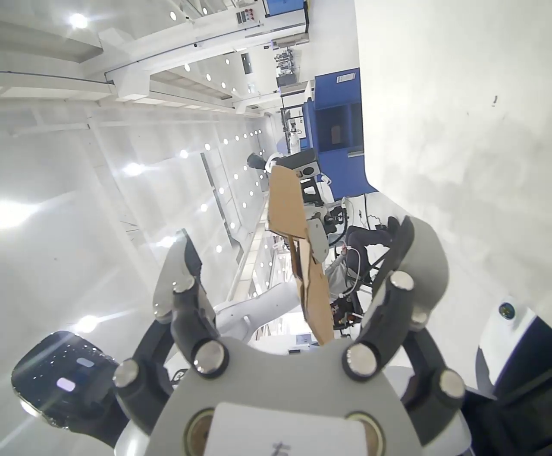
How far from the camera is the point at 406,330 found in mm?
66

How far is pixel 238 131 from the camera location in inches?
273.71

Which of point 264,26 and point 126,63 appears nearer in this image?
point 126,63

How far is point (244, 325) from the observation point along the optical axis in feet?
1.95

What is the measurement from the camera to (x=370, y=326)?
0.07 m

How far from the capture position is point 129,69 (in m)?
3.61

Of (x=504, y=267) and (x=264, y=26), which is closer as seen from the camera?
(x=504, y=267)

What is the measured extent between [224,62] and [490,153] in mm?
7920

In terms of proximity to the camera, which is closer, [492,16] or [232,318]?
[492,16]

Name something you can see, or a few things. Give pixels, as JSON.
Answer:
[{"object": "cardboard", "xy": [313, 281]}]

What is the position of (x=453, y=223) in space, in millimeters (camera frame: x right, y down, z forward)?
(260, 14, 320)

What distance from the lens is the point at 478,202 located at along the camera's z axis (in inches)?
10.53

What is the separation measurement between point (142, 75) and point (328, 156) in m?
4.58

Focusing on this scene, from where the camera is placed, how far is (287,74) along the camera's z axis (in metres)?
5.65

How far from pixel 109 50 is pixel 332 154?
489.3cm

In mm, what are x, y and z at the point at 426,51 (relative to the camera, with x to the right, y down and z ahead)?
(224, -264, 321)

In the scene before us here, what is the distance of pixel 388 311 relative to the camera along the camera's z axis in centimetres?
6.9

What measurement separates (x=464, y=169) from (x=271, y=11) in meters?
6.04
